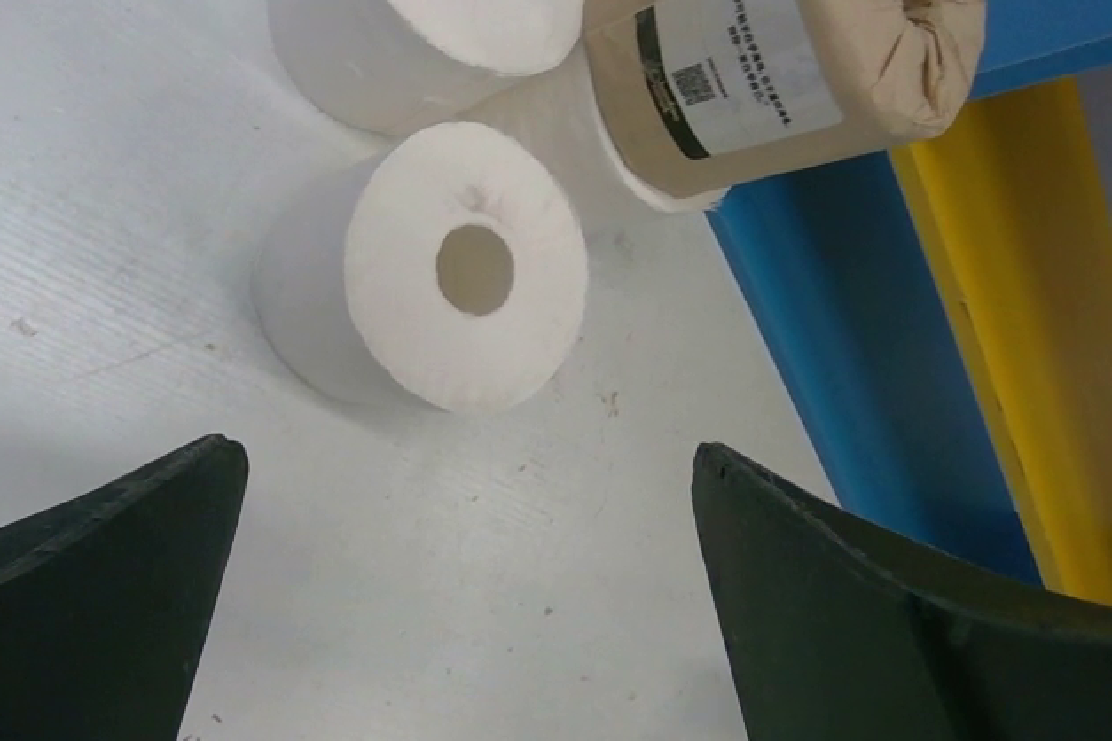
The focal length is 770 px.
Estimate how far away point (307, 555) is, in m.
0.365
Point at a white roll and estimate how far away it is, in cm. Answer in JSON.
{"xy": [419, 16], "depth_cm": 28.1}
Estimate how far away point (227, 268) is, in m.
0.343
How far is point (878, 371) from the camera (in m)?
0.608
